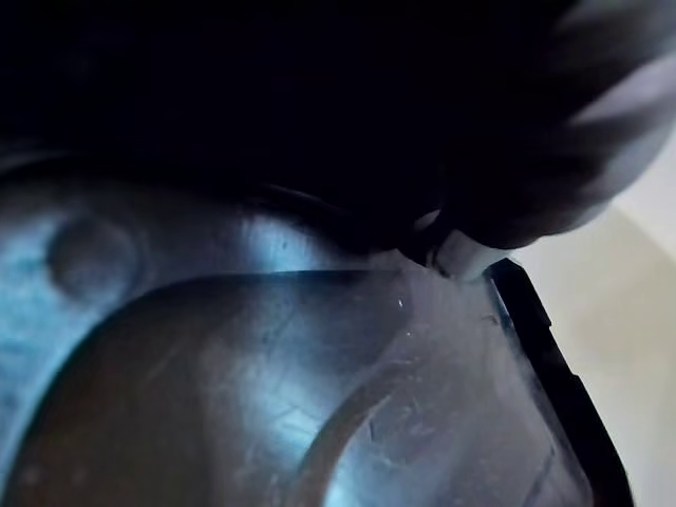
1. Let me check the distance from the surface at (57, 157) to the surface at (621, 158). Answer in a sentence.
distance from the surface at (57, 157) to the surface at (621, 158) is roughly 0.164 m
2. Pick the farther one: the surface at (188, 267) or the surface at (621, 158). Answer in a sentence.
Measured from the camera, the farther of the surface at (188, 267) and the surface at (621, 158) is the surface at (188, 267).
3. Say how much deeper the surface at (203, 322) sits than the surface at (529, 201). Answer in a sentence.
Relative to the camera, the surface at (203, 322) is deeper than the surface at (529, 201) by 0.029 m.
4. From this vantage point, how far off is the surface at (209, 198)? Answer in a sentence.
The z-distance from the camera to the surface at (209, 198) is 0.123 m.
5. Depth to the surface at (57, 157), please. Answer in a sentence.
The distance between the camera and the surface at (57, 157) comes out to 0.107 m.
